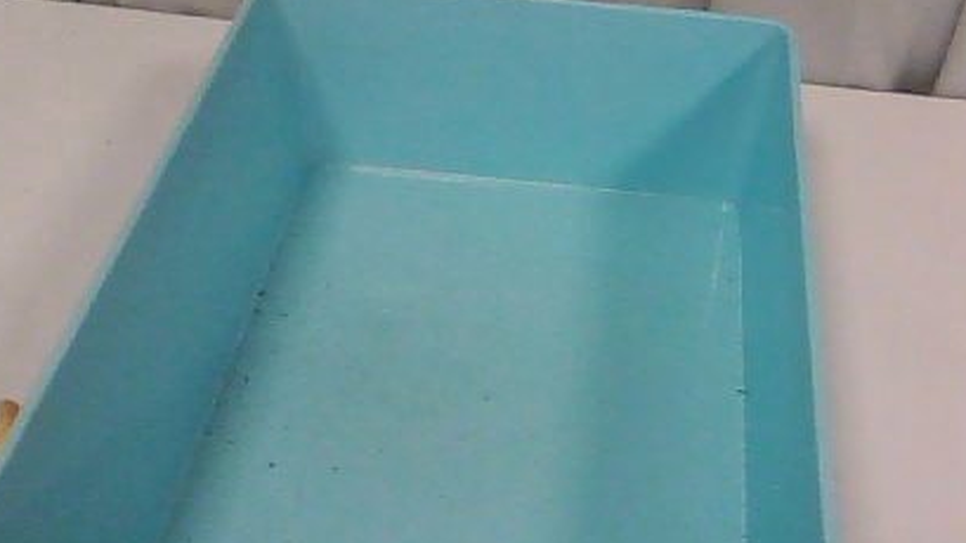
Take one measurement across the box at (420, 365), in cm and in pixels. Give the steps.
True span ≈ 23.6 cm
Endpoints: (75, 330), (815, 406)
Span in the image = sqrt((815 - 75)^2 + (406 - 330)^2) = 744 px
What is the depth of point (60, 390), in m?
0.348
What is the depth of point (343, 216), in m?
0.550
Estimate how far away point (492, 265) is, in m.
0.539
